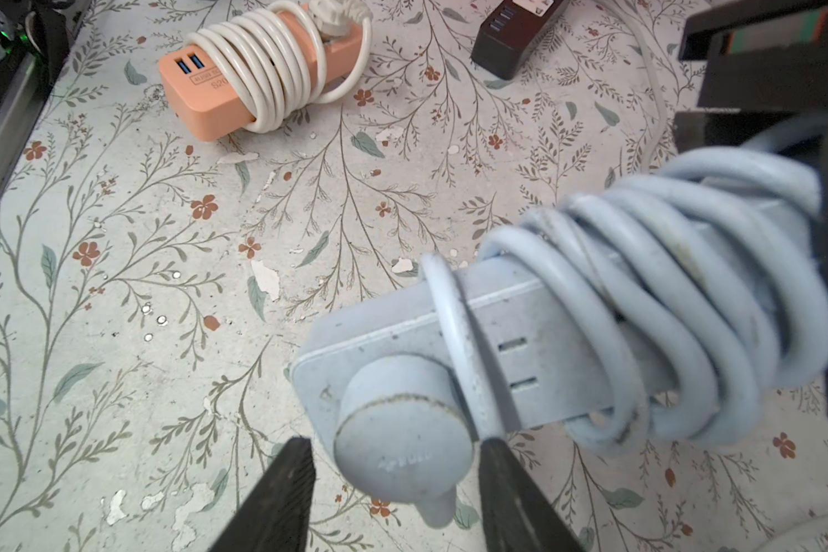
Suppose a detector swapped the horizontal pixel positions of the plug and the peach strip near (207,90), with x growing rightward. Would the x-value it gives the peach strip near (207,90) be too small or too large? too large
To stretch a string straight from the camera to one object, which needs the shorter string, the peach strip near (207,90) or the plug? the plug
If a sideways scanning beam hits the plug after the peach strip near (207,90), is it travelling toward the left or right? right
With y measured upward from the image's bottom edge, is the y of the black strip near (518,33) greater than the y of the plug? yes
